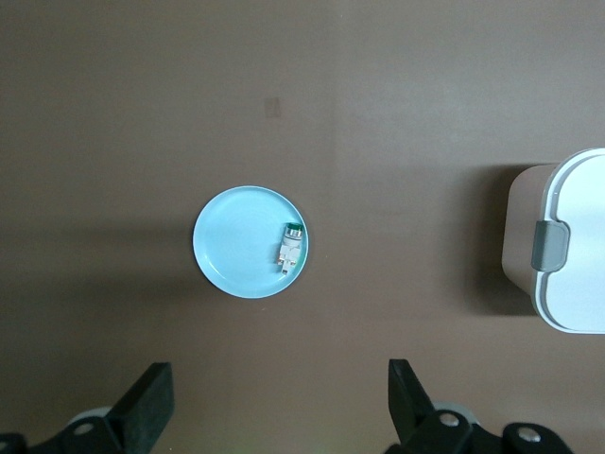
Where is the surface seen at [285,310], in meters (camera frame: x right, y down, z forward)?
(-0.036, 0.136, 0.628)

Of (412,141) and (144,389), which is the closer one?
(144,389)

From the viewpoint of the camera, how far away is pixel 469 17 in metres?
0.542

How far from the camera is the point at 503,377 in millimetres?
654

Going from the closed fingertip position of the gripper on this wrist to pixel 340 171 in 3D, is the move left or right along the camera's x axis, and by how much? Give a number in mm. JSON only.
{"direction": "right", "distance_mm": 66}

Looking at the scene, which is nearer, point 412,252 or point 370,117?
point 370,117

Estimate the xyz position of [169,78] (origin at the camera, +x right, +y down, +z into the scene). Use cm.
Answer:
(-20.8, -23.3, 55.5)

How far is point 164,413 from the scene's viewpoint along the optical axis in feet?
0.467

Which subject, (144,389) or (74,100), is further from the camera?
(74,100)

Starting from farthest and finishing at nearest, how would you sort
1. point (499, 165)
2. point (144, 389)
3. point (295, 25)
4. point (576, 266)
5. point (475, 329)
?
point (475, 329) > point (499, 165) > point (295, 25) > point (576, 266) > point (144, 389)

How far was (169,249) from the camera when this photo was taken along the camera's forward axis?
23.85 inches

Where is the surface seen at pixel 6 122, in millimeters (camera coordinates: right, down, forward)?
(-466, -169, 566)

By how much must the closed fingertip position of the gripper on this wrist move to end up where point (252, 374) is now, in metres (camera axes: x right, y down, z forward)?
(-0.084, 0.192, 0.485)

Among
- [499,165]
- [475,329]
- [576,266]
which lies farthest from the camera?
[475,329]

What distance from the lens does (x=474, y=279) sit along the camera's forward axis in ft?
2.033

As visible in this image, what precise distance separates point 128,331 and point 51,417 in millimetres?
228

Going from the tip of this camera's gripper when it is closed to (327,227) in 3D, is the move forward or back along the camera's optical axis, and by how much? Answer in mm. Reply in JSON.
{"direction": "forward", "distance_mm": 437}

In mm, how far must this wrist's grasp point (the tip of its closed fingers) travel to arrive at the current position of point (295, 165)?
450

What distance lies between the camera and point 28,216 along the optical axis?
0.593 m

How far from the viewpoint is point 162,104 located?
56.3 centimetres

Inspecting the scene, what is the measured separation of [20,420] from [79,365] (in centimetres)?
15.9

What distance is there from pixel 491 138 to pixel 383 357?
40.8cm

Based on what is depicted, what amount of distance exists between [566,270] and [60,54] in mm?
773

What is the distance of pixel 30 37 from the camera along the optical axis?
54.3 centimetres

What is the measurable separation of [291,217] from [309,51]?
0.831ft

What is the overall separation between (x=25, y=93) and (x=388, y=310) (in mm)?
673

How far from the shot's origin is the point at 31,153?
0.575m
